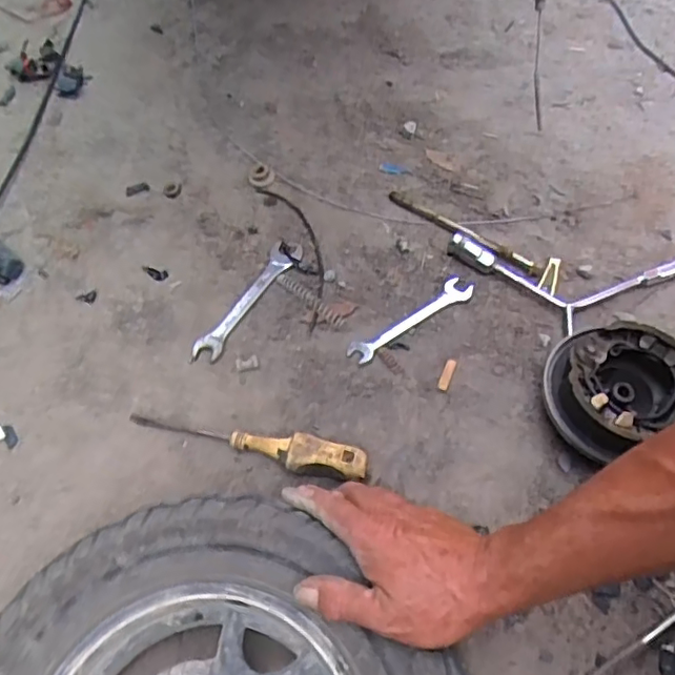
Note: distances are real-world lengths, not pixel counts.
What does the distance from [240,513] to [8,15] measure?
35.67 inches

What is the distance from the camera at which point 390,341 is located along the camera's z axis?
601 mm

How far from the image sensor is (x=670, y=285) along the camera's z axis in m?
0.633

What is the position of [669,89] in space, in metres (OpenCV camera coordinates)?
(0.425, -0.317, 0.799)

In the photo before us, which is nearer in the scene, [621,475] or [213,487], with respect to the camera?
[621,475]

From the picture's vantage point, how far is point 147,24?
3.060 ft

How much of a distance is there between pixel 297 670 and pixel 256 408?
0.229m

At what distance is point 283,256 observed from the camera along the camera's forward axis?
66.4 cm

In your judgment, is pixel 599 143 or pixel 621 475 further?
pixel 599 143

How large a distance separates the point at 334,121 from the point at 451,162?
156 mm

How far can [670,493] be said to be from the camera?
322 millimetres

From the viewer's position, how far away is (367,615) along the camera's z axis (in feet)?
1.269

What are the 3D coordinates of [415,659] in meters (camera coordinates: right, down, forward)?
(0.050, 0.205, 0.396)

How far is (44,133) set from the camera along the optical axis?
2.612 feet

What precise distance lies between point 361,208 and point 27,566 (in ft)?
1.550

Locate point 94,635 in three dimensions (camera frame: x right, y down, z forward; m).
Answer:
(-0.161, 0.198, 0.413)

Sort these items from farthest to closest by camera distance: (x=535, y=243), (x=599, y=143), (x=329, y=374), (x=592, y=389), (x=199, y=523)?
(x=599, y=143)
(x=535, y=243)
(x=329, y=374)
(x=592, y=389)
(x=199, y=523)

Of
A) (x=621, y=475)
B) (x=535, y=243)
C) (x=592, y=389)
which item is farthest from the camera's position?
(x=535, y=243)

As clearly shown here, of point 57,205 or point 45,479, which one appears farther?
point 57,205

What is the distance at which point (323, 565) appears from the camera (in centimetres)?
42.6

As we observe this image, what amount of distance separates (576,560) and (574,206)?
0.450 m

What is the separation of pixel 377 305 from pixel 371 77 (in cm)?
36.2

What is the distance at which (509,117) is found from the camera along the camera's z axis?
76.9 centimetres
